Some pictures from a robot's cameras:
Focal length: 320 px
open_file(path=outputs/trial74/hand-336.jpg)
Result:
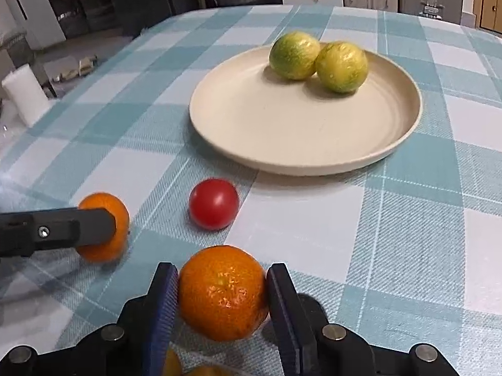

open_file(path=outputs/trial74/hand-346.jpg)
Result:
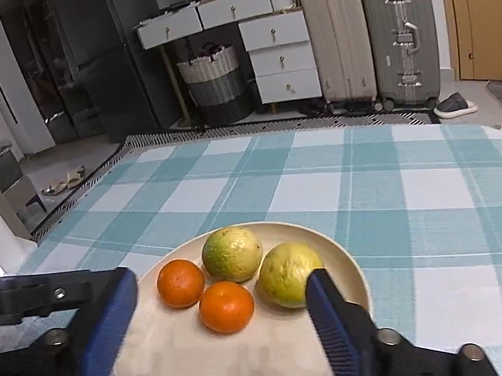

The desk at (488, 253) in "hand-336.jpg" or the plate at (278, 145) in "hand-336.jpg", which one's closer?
desk
